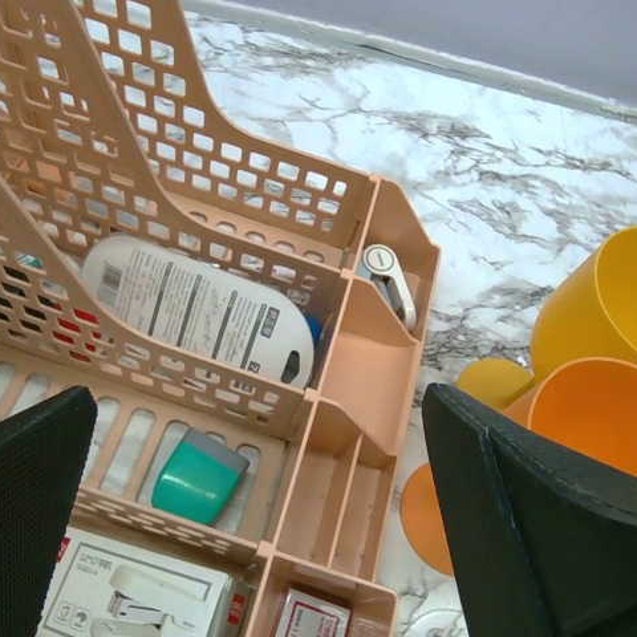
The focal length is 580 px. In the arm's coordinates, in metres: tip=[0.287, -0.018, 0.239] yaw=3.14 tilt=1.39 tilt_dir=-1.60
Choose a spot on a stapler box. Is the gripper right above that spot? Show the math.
Stapler box: at (129, 591)
Going straight down, the gripper lands at: (211, 539)
Gap right in the picture ~ -0.040 m
Gap up in the picture ~ -0.033 m
Picture right, in the arm's axes = (cos(yaw), sin(yaw)) = (cos(3.14), sin(3.14)) = (-1.000, 0.002)
Picture up, in the arm's axes = (-sin(yaw), cos(yaw)) = (-0.002, -1.000)
Move = gap right * picture right + gap up * picture up = -0.040 * (-1.000, 0.002) + (-0.033) * (-0.002, -1.000) = (0.040, 0.033) m
Target = tip + move = (0.287, -0.018) + (0.040, 0.033) = (0.327, 0.015) m
Distance to move = sqrt(0.040**2 + 0.033**2) = 0.052 m
Lined up (within 0.02 m)? 0.052 >= 0.02, so no
